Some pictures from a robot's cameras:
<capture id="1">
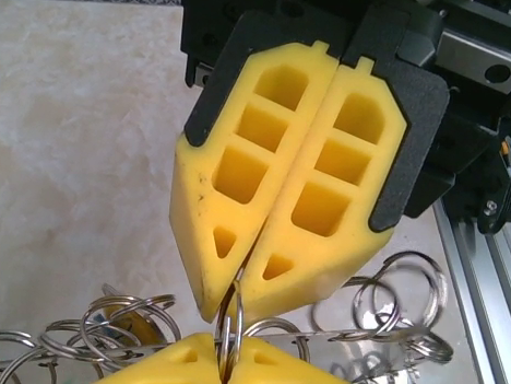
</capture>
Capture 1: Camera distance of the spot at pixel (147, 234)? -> Roughly 38.3 cm.
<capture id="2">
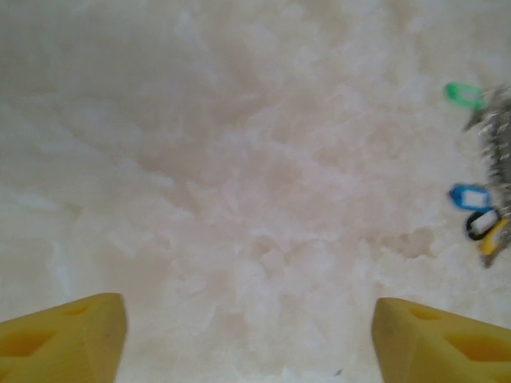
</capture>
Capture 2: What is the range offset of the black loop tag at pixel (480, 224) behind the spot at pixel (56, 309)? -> Roughly 25.5 cm.
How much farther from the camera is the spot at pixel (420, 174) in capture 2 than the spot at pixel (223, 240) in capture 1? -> 21.6 cm.
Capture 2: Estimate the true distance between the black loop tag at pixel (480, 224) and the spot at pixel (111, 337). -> Roughly 35.5 cm.
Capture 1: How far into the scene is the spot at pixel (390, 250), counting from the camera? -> Roughly 39.7 cm.
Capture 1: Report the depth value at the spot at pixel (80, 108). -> Roughly 47.1 cm.
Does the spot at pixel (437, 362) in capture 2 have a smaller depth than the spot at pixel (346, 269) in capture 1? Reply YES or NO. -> YES.
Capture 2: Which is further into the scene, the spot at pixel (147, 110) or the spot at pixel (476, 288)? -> The spot at pixel (476, 288).
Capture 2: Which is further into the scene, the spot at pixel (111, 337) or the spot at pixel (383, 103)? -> The spot at pixel (383, 103).
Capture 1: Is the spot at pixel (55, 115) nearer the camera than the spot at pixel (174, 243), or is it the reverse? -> The spot at pixel (174, 243).
